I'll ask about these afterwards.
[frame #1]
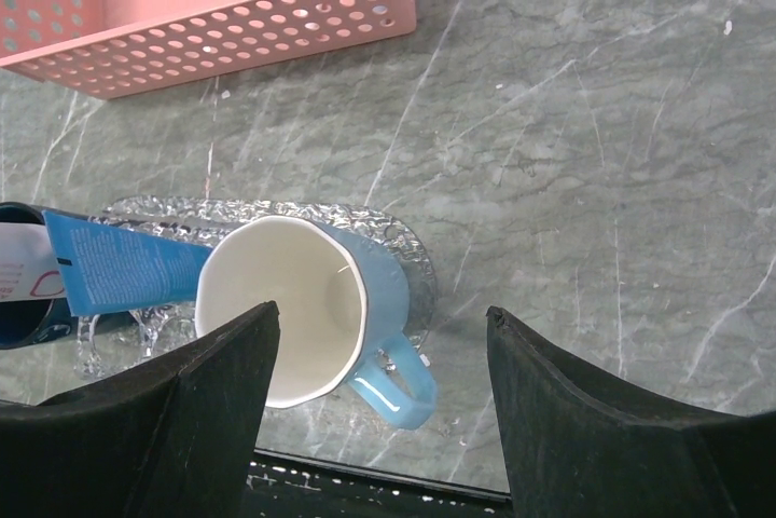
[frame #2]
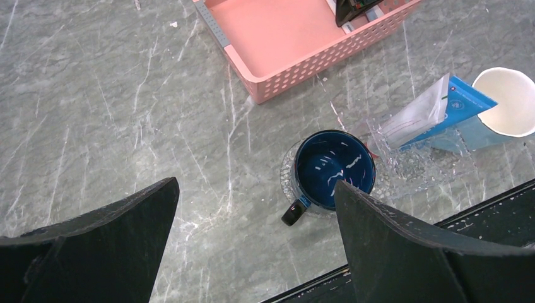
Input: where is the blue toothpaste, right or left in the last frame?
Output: Right.
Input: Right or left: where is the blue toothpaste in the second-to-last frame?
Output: Left.
